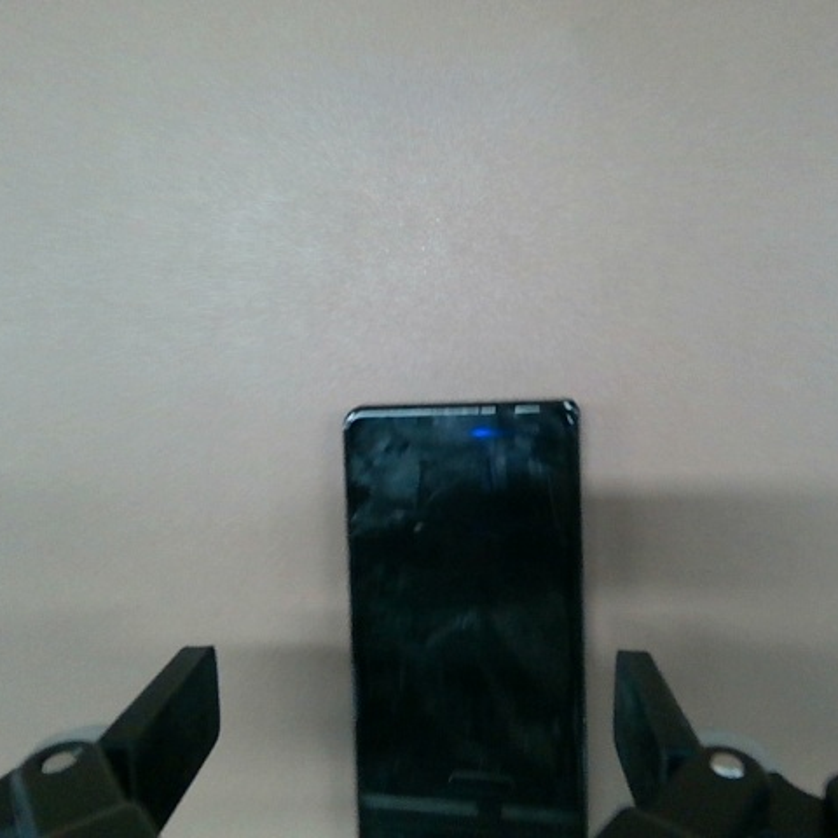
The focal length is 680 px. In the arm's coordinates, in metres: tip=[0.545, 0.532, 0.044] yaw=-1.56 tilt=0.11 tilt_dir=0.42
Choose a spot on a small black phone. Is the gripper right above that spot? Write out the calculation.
Small black phone: at (465, 536)
Going straight down, the gripper lands at: (434, 622)
Error right in the image ≈ 0.009 m
Error up in the image ≈ 0.026 m
Image right, in the arm's axes = (cos(yaw), sin(yaw)) = (cos(-1.56), sin(-1.56)) = (0.011, -1.000)
Image up, in the arm's axes = (-sin(yaw), cos(yaw)) = (1.000, 0.011)
Move = error right · image right + error up · image up = 0.009 · (0.011, -1.000) + 0.026 · (1.000, 0.011) = (0.026, -0.009) m
New position = tip + move = (0.545, 0.532) + (0.026, -0.009) = (0.571, 0.523) m
Distance to move = √(0.026² + (-0.009)²) = 0.028 m
Lined up (within 0.02 m)? 0.028 ≥ 0.02, so no
